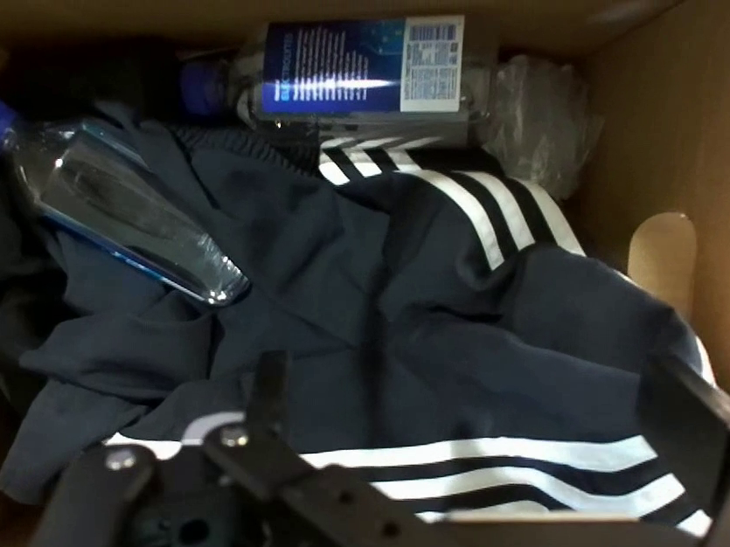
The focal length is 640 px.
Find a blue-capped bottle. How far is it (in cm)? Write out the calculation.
Position in the image: (84, 176)
Edges: (85, 239), (132, 149)
Size in the image = √((132 − 85)² + (239 − 149)²) = 102 px
Physical size ≈ 5.9 cm
Depth = focal length × physical size ÷ size in the image = 640 × 5.9 ÷ 102 = 37.0 cm
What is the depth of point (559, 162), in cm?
39.1
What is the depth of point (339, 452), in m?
0.370
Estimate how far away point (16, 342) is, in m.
0.356
